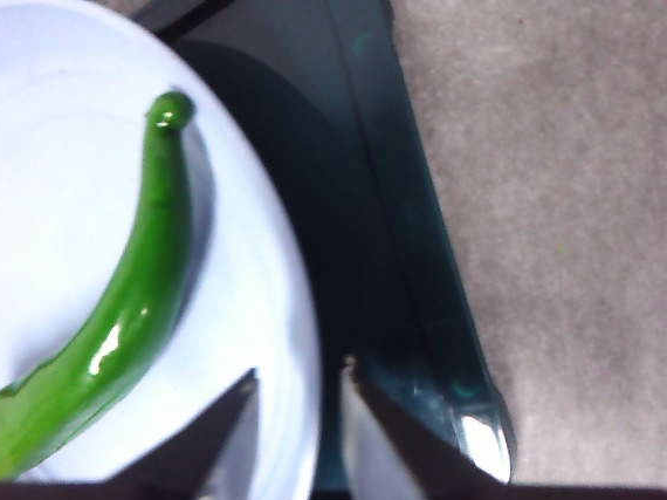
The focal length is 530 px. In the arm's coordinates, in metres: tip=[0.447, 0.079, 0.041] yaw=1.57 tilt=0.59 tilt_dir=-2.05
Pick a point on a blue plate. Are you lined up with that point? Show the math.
Blue plate: pixel (12, 176)
Where the gripper would land: (301, 381)
Offset right in the picture: about -0.120 m
Offset up in the picture: about 0.055 m
Picture right, in the arm's axes = (cos(yaw), sin(yaw)) = (cos(1.57), sin(1.57)) = (0.001, 1.000)
Picture up, in the arm's axes = (-sin(yaw), cos(yaw)) = (-1.000, 0.001)
Move = offset right * picture right + offset up * picture up = -0.120 * (0.001, 1.000) + 0.055 * (-1.000, 0.001) = (-0.055, -0.120) m
Goal = tip + move = (0.447, 0.079) + (-0.055, -0.120) = (0.392, -0.041) m
Length of the move = sqrt((-0.055)^2 + (-0.120)^2) = 0.132 m
Lined up (within 0.02 m)? 0.132 >= 0.02, so no
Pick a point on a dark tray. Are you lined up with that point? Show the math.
Dark tray: pixel (386, 233)
Where the gripper would land: (301, 381)
Offset right in the picture: about 0.016 m
Offset up in the picture: about 0.038 m
Picture right, in the arm's axes = (cos(yaw), sin(yaw)) = (cos(1.57), sin(1.57)) = (0.001, 1.000)
Picture up, in the arm's axes = (-sin(yaw), cos(yaw)) = (-1.000, 0.001)
Move = offset right * picture right + offset up * picture up = 0.016 * (0.001, 1.000) + 0.038 * (-1.000, 0.001) = (-0.038, 0.016) m
Goal = tip + move = (0.447, 0.079) + (-0.038, 0.016) = (0.409, 0.095) m
Length of the move = sqrt((-0.038)^2 + 0.016^2) = 0.041 m
Lined up (within 0.02 m)? 0.041 >= 0.02, so no
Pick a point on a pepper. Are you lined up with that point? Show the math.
Pepper: pixel (111, 328)
Where the gripper would land: (301, 381)
Offset right in the picture: about -0.054 m
Offset up in the picture: about 0.010 m
Picture right, in the arm's axes = (cos(yaw), sin(yaw)) = (cos(1.57), sin(1.57)) = (0.001, 1.000)
Picture up, in the arm's axes = (-sin(yaw), cos(yaw)) = (-1.000, 0.001)
Move = offset right * picture right + offset up * picture up = -0.054 * (0.001, 1.000) + 0.010 * (-1.000, 0.001) = (-0.010, -0.054) m
Goal = tip + move = (0.447, 0.079) + (-0.010, -0.054) = (0.437, 0.025) m
Length of the move = sqrt((-0.010)^2 + (-0.054)^2) = 0.055 m
Lined up (within 0.02 m)? 0.055 >= 0.02, so no
